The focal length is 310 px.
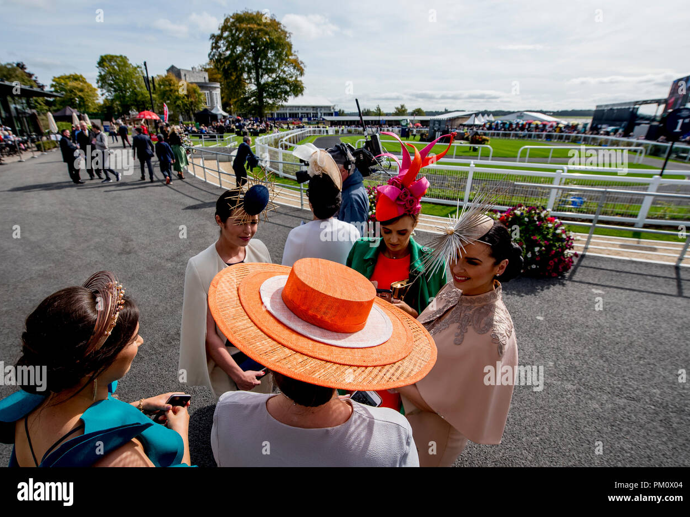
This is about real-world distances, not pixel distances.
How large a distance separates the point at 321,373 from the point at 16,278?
23.9ft

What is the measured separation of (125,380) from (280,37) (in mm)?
46653

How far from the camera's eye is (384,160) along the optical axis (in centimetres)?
434

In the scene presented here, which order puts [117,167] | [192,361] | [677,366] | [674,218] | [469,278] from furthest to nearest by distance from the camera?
[117,167], [674,218], [677,366], [192,361], [469,278]

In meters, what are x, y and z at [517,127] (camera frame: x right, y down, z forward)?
(27.92, -21.18, 49.70)

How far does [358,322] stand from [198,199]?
35.0ft

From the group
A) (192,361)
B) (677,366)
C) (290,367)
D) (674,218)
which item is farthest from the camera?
(674,218)

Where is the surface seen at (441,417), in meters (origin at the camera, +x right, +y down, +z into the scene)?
(0.63, 1.04, 2.01)

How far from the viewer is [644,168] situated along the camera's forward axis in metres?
21.2

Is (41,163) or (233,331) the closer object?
(233,331)

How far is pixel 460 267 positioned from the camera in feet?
6.39

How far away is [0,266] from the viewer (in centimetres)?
601

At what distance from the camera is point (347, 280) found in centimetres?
137

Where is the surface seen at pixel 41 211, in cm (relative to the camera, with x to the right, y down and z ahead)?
(-861, -132, 894)

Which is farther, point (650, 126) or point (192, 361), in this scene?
point (650, 126)

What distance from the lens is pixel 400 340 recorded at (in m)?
1.40

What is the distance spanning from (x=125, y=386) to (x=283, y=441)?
313cm

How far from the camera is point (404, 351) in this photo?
133 cm

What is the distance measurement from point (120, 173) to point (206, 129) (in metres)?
24.0

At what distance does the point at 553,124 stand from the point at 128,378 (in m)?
60.8

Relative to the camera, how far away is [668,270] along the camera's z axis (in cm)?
600

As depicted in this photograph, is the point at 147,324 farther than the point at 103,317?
Yes

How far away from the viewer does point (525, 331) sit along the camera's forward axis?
4410 millimetres
